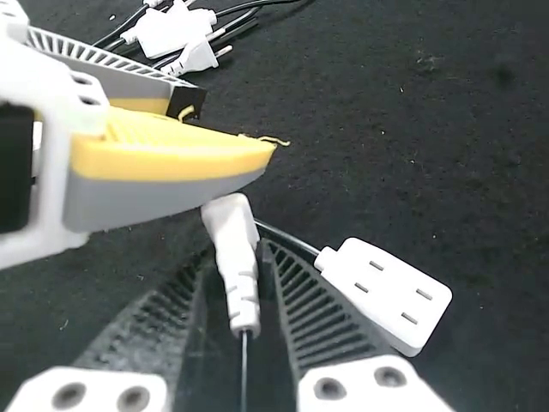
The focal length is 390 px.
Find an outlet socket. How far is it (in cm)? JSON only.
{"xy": [386, 292], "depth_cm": 16.2}
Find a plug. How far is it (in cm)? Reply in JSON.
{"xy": [230, 227], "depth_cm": 12.0}
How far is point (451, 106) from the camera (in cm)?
24.1
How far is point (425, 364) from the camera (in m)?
0.161
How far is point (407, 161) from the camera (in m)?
0.220
